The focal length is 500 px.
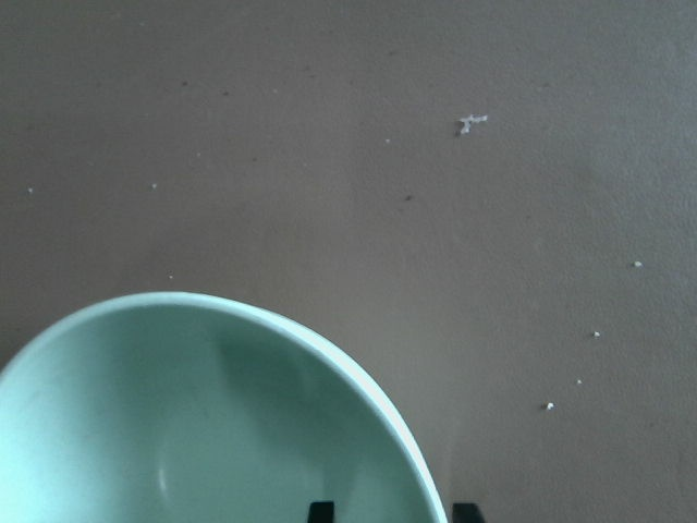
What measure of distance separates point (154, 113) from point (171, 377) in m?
0.095

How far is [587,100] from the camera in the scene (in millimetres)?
154

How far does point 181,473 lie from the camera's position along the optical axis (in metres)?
0.172

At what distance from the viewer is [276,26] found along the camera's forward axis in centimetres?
17.3

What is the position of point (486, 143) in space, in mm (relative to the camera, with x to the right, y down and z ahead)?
(43, -37, 161)

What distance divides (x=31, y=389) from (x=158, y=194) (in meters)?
0.077

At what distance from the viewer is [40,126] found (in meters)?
0.193

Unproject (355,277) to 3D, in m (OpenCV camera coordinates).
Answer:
(0.002, 0.006, 0.170)

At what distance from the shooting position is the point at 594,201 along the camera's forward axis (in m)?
0.155

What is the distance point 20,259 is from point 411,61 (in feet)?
0.542

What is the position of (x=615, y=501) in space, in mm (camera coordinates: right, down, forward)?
(82, 75, 155)

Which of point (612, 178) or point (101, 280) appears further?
point (101, 280)

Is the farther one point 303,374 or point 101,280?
point 101,280

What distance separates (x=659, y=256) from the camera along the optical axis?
0.496 feet

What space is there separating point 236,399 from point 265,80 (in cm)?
10.9

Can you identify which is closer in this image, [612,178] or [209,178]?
[612,178]

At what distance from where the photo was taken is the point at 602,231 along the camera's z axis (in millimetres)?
154

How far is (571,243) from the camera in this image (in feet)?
0.513

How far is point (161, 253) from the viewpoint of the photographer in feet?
0.604

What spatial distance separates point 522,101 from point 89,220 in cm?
15.9

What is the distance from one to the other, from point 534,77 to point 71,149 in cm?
16.7
